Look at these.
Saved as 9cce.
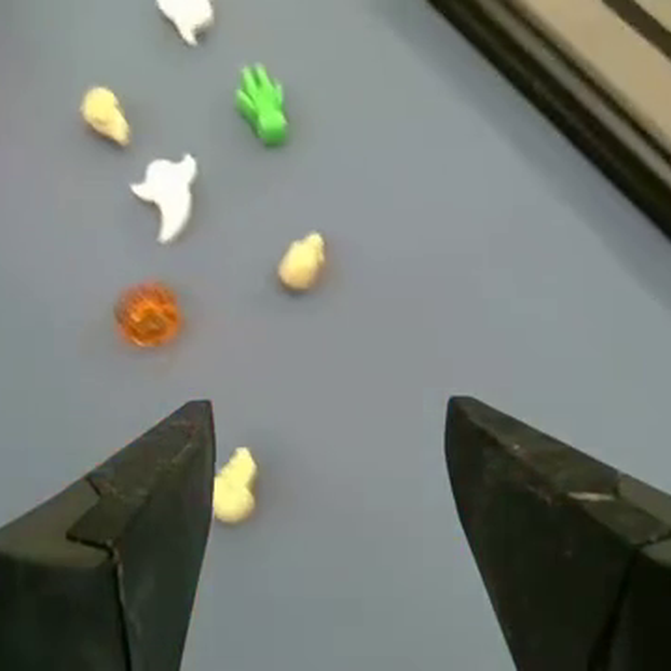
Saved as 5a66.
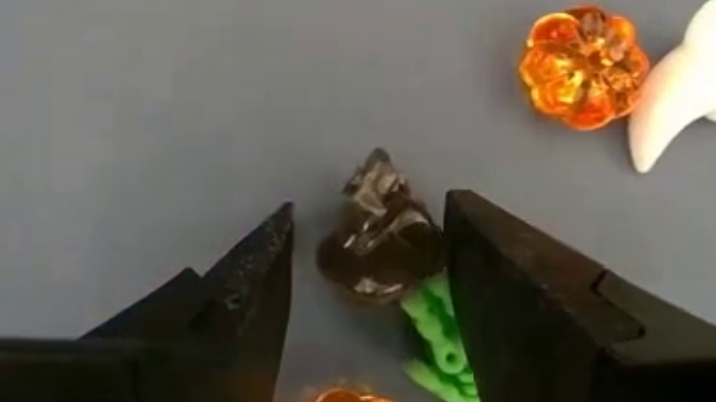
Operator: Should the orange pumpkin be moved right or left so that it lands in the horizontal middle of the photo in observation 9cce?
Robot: right
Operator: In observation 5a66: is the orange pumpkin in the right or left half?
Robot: right
